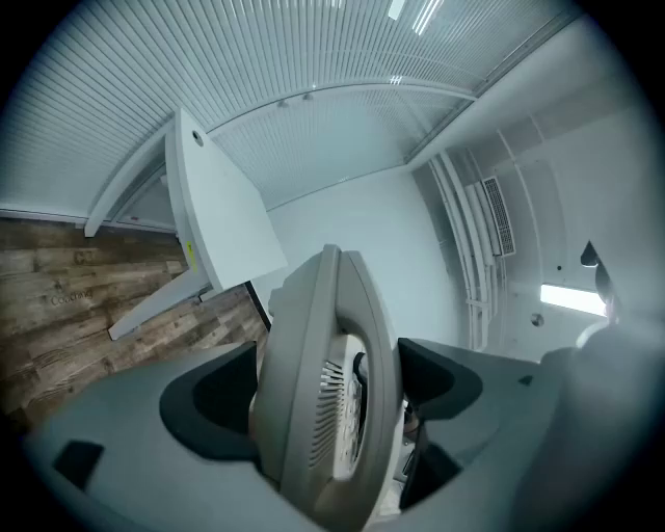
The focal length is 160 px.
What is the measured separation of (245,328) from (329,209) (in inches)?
60.88

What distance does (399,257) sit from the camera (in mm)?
1809

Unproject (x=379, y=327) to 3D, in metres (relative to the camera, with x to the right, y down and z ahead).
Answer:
(0.028, 0.037, 0.087)

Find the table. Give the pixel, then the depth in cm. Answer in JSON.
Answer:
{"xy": [223, 213], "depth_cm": 42.2}

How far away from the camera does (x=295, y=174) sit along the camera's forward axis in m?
1.072

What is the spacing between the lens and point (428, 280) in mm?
1920

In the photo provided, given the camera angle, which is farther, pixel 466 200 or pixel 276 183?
pixel 466 200

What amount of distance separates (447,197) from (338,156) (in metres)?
1.423

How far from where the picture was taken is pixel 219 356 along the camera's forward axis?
0.069 m

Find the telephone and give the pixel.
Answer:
(327, 386)

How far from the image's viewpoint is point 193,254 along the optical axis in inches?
11.54

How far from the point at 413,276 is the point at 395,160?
1.391m

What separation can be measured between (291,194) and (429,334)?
2593 mm

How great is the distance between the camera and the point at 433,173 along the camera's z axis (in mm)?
1563

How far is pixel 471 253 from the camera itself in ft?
5.155

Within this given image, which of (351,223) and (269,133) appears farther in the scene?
(351,223)

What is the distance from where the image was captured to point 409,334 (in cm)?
196.7

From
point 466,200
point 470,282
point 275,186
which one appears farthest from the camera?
point 470,282

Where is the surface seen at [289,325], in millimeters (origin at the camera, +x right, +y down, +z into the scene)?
(-28, 38, 95)
